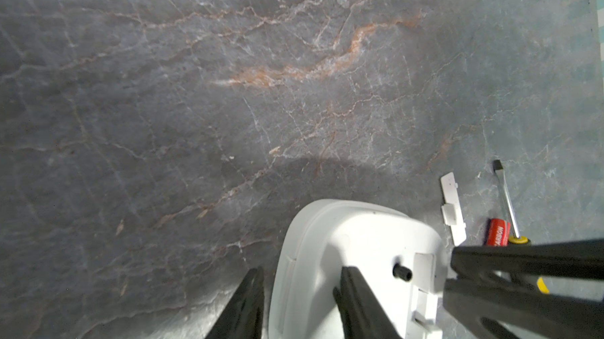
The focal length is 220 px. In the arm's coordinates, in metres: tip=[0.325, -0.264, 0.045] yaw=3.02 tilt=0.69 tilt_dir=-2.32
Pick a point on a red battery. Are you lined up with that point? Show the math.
Red battery: at (499, 226)
Spot straight below the gripper: (290, 275)
Offset right in the picture ≈ 0.213 m
Offset up in the picture ≈ -0.002 m
Picture right, in the arm's axes = (cos(yaw), sin(yaw)) = (cos(3.02), sin(3.02)) = (-0.993, 0.121)
Picture up, in the arm's axes = (-sin(yaw), cos(yaw)) = (-0.121, -0.993)
Move = offset right × picture right + offset up × picture up = 0.213 × (-0.993, 0.121) + (-0.002) × (-0.121, -0.993) = (-0.211, 0.028) m
Target = tip + move = (0.325, -0.264) + (-0.211, 0.028) = (0.114, -0.236) m
Distance to move = √((-0.211)² + 0.028²) = 0.213 m
Lined up (within 0.02 m)? 0.213 ≥ 0.02, so no
